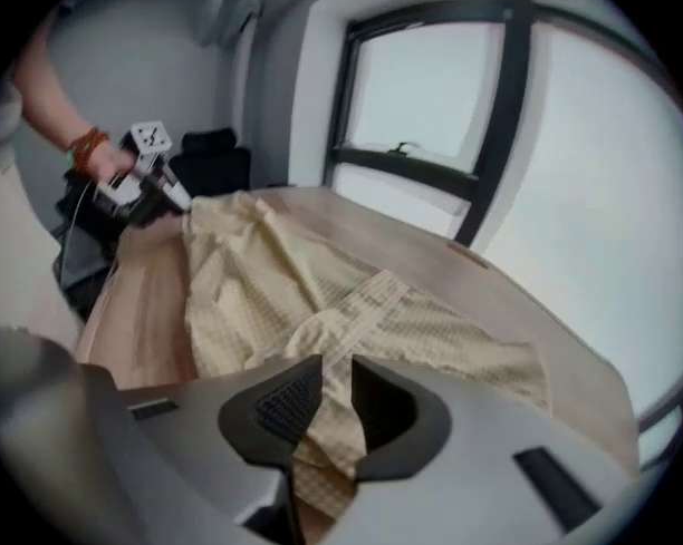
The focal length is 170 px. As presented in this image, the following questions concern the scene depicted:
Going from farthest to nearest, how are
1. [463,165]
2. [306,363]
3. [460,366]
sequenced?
[463,165] → [460,366] → [306,363]

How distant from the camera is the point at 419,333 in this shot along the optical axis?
16.0 centimetres

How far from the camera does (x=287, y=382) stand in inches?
2.74

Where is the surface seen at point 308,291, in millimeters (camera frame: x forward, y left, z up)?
(181, 36, -21)

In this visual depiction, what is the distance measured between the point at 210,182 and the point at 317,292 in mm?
1119

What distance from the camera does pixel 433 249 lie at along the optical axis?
333 millimetres

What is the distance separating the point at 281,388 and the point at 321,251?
0.219 meters

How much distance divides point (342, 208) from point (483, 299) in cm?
39.7

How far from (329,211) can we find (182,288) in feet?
1.210

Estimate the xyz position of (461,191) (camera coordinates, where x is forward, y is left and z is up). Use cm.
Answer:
(53.3, -46.7, 31.4)

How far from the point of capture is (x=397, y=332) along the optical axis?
156 millimetres

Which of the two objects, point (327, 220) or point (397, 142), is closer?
point (327, 220)

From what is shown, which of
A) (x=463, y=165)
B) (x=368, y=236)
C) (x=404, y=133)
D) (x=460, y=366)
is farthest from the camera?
(x=404, y=133)

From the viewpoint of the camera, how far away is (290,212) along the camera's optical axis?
0.393 meters

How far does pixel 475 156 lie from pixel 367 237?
643 millimetres

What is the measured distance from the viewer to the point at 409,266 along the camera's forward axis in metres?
0.264

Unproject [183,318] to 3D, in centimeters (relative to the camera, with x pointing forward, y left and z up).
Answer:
(13.6, 17.0, -5.0)

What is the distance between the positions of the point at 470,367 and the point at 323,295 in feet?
0.568

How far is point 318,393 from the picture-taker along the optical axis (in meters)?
0.095

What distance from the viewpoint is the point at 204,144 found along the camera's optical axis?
660 millimetres

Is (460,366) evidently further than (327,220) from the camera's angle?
No

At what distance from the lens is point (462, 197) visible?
1.787ft

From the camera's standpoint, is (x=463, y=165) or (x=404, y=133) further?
(x=404, y=133)
